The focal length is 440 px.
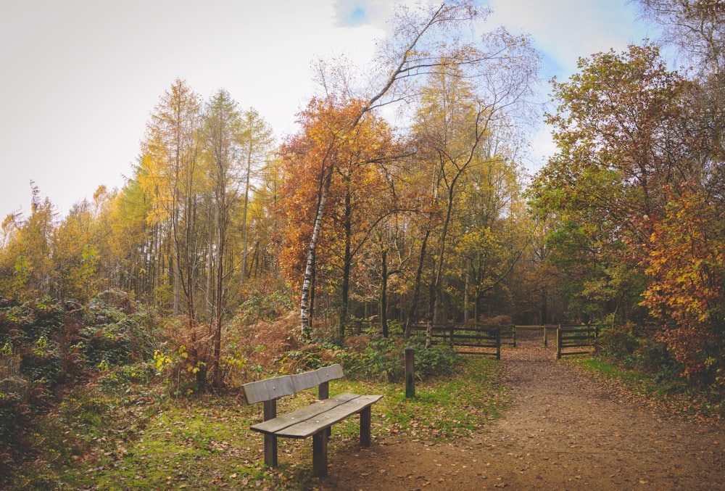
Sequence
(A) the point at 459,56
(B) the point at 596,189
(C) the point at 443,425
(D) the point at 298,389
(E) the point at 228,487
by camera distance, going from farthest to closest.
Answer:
(A) the point at 459,56
(B) the point at 596,189
(C) the point at 443,425
(D) the point at 298,389
(E) the point at 228,487

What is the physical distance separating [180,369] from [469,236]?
1677cm

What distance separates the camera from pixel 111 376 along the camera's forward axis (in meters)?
6.86

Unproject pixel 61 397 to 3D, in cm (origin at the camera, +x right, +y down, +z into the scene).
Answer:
(-401, 203, 583)

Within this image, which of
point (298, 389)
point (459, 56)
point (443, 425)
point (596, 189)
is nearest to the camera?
point (298, 389)

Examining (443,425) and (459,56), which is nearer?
(443,425)

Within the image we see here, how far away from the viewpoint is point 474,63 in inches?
530

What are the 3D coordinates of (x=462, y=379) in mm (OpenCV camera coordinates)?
(2510, 3353, 10922)

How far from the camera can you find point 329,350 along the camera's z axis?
34.7 ft

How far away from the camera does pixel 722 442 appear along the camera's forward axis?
607 cm

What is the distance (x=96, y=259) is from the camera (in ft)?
41.1

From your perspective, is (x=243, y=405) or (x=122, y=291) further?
(x=122, y=291)

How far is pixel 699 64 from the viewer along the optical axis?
34.6 feet

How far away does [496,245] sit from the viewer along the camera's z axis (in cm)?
2334

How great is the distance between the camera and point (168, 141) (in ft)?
43.7

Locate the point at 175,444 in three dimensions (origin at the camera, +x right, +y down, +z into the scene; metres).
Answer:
(-2.13, 2.27, 4.98)

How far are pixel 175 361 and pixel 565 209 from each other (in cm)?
947

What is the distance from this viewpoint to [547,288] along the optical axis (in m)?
32.9

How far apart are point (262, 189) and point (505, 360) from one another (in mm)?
16058

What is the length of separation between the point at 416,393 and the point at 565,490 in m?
4.60

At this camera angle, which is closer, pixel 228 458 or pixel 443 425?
pixel 228 458

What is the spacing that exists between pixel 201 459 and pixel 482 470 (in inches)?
123

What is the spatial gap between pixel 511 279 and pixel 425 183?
17.5 metres
